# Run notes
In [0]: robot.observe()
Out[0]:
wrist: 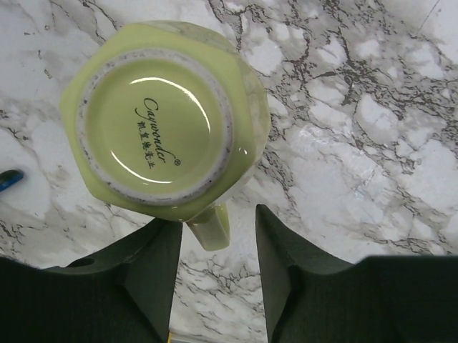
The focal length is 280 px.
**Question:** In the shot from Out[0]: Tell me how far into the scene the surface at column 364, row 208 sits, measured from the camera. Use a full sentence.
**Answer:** The distance between the lens and the surface at column 364, row 208 is 0.212 metres.

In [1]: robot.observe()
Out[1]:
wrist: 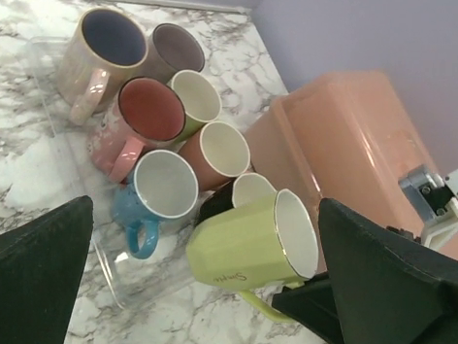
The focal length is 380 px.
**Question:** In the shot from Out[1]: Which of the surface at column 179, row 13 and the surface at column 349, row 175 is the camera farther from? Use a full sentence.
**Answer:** Comparing the surface at column 179, row 13 with the surface at column 349, row 175, the object at greater depth is the surface at column 179, row 13.

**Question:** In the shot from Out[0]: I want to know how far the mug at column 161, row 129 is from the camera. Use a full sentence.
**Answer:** The distance between the lens and the mug at column 161, row 129 is 0.081 metres.

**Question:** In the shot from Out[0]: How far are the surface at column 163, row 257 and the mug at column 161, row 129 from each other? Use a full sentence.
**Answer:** Going straight from the surface at column 163, row 257 to the mug at column 161, row 129 covers 0.049 metres.

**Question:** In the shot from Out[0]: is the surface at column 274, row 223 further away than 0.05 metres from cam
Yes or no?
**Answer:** yes

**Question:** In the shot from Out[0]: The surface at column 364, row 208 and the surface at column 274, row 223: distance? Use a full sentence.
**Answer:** The distance separating the surface at column 364, row 208 and the surface at column 274, row 223 is roughly 0.129 metres.

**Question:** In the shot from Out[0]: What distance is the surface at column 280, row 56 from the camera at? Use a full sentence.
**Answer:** The surface at column 280, row 56 appears at a camera distance of 0.184 metres.

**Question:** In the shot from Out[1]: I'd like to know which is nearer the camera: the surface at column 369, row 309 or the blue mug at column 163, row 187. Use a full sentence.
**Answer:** The nearer to the camera, of the surface at column 369, row 309 and the blue mug at column 163, row 187, is the surface at column 369, row 309.

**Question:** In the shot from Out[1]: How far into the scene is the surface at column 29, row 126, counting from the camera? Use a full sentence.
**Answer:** The surface at column 29, row 126 appears at a camera distance of 0.465 metres.

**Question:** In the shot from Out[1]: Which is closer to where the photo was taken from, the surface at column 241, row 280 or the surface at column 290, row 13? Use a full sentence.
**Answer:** For the surface at column 241, row 280 versus the surface at column 290, row 13, closer to the camera is the surface at column 241, row 280.

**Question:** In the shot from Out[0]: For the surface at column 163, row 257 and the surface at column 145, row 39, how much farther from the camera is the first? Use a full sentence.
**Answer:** The difference in camera distance, the surface at column 163, row 257 minus the surface at column 145, row 39, is 0.027 metres.

